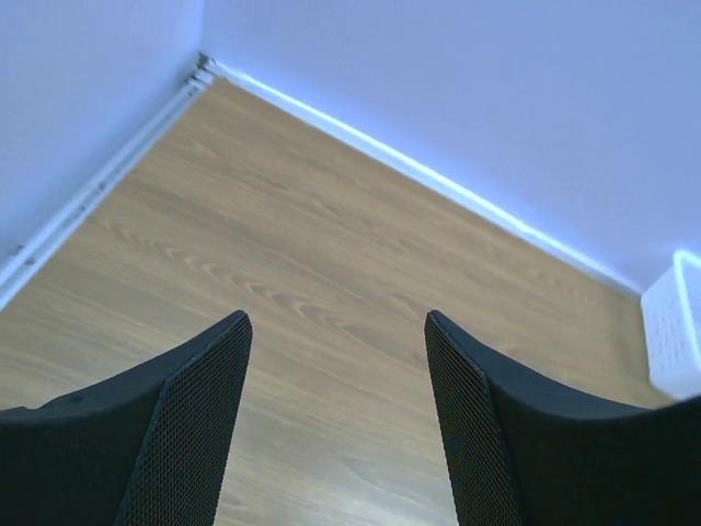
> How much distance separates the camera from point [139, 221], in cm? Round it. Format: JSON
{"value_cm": 49}
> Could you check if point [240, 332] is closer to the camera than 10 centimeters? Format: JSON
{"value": false}
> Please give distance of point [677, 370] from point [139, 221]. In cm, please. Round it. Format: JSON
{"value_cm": 77}
